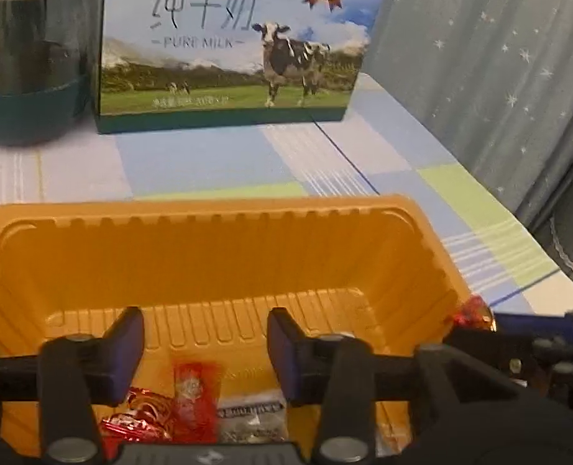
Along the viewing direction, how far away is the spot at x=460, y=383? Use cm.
9.1 cm
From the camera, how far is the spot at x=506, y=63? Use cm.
95.2 cm
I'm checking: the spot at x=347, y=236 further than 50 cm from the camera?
no
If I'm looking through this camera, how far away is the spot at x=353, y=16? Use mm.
427 mm
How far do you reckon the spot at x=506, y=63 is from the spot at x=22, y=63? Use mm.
1011 mm
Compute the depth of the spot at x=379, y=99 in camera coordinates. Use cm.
60.1 cm
